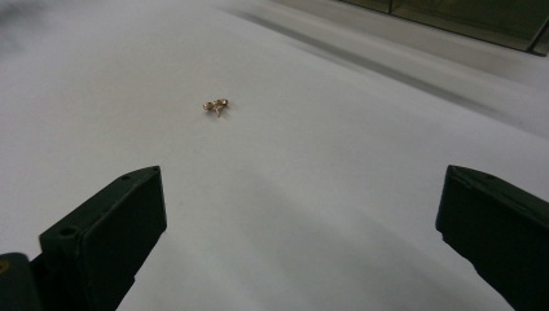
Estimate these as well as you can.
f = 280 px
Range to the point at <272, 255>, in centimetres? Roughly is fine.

13

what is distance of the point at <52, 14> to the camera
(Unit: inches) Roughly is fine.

13

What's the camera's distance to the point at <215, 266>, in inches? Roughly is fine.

5

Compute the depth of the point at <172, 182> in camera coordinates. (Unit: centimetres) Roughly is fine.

16

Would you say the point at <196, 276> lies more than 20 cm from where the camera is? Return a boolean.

false

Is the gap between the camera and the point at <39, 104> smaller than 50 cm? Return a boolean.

true

